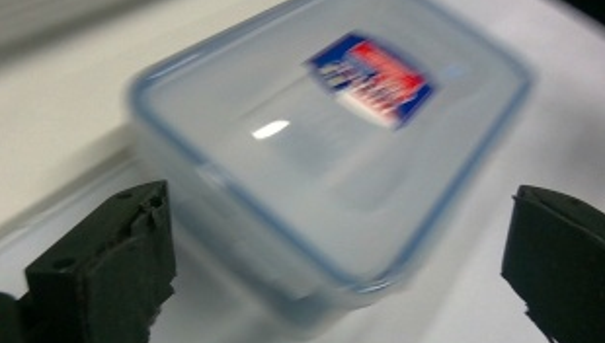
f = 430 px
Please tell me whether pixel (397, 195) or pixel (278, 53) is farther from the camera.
pixel (278, 53)
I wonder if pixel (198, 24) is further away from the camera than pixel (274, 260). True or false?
true
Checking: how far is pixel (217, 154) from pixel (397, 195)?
7 cm
